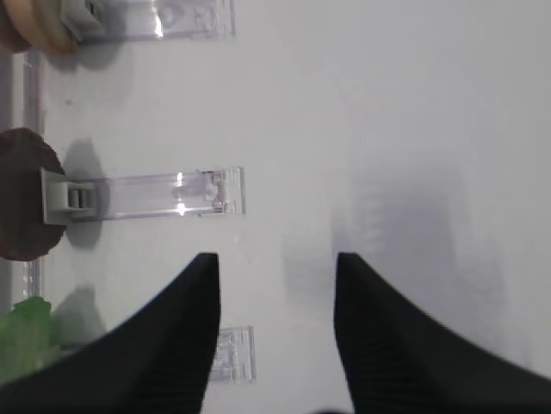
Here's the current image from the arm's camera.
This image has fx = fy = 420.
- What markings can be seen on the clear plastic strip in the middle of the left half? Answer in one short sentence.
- It has small bright spots of reflected light on its surface.
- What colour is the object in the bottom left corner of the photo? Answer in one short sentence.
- It is bright green.
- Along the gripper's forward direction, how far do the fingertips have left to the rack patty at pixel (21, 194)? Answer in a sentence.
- To be level with the rack patty at pixel (21, 194), the gripper must still advance 15.4 cm.
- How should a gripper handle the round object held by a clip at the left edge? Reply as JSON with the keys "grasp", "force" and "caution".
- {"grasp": "close the fingers on opposite sides of the round object, clear of the clip", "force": "gentle", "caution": "avoid knocking the clip or the clear plastic strip"}
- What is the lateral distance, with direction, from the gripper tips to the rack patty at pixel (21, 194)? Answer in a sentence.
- Lining my fingers up with the rack patty at pixel (21, 194) takes a sideways move of 16.6 cm left.
